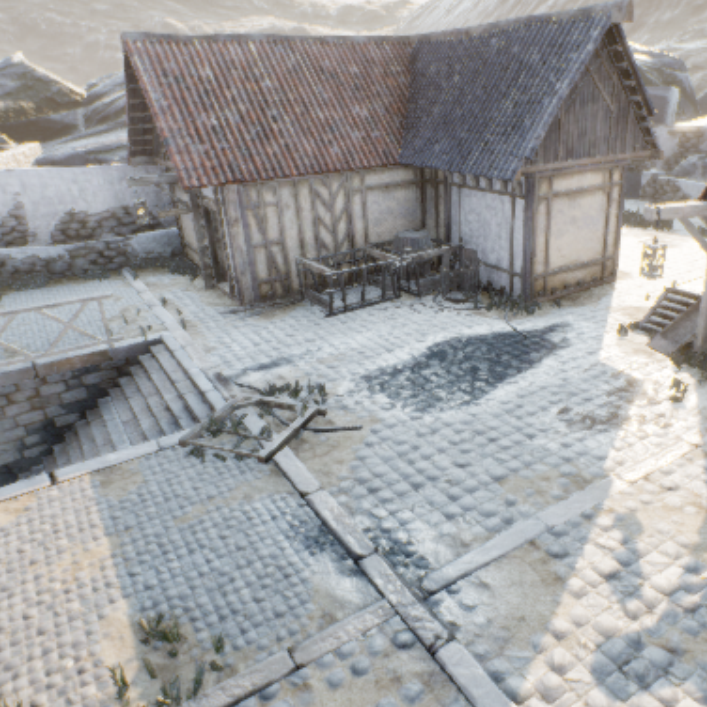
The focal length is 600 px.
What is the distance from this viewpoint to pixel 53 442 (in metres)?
13.4

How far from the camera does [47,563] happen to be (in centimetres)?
732

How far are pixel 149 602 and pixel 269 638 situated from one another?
1.45 metres

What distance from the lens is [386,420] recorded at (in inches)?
372

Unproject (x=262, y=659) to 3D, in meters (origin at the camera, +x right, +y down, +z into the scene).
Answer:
(-0.80, 2.84, 5.73)

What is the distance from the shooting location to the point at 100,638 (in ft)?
20.4

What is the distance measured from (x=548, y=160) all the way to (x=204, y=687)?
11.4 metres

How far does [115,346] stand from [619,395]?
10064mm

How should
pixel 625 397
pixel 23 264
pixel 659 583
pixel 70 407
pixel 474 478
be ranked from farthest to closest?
pixel 23 264 → pixel 70 407 → pixel 625 397 → pixel 474 478 → pixel 659 583

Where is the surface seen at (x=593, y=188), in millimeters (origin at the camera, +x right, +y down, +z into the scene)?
(5588, -3808, 13313)

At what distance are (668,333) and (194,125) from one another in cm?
1109

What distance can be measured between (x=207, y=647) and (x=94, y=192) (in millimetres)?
15873

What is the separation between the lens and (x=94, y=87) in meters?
36.4

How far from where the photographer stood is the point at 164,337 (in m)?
13.5

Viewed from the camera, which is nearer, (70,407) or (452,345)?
(452,345)

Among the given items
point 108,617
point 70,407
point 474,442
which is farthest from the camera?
point 70,407

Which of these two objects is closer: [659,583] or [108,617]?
[659,583]

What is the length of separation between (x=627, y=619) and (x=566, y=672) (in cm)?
89

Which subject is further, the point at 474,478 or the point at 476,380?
the point at 476,380

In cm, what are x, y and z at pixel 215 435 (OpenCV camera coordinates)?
(-202, 124, 946)

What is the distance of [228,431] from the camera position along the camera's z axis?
9293mm

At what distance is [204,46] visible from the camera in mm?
15103

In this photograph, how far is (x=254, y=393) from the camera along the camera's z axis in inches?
421
